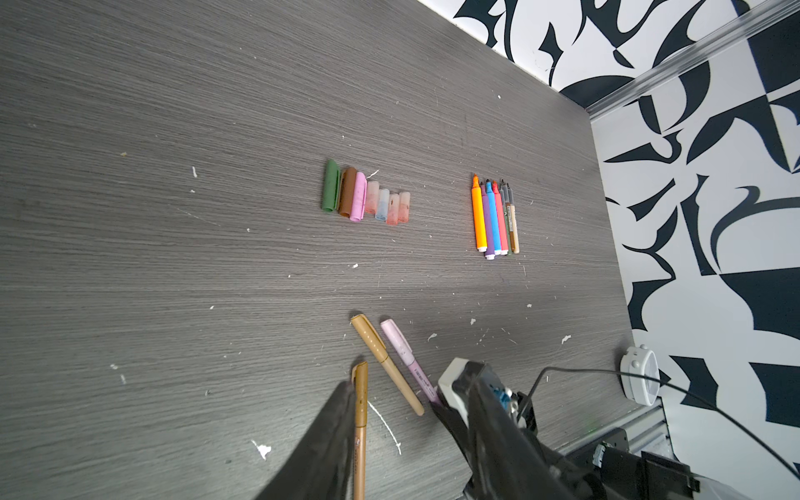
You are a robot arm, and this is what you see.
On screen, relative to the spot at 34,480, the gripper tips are higher.
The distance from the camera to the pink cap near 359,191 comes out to 340 mm.
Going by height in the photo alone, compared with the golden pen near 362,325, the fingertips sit lower.
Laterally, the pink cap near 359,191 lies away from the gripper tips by 57 mm left.
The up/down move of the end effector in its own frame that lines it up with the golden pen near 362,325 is 132 mm down.
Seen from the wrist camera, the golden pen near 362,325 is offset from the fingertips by 50 mm left.
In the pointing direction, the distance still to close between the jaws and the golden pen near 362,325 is 176 mm.
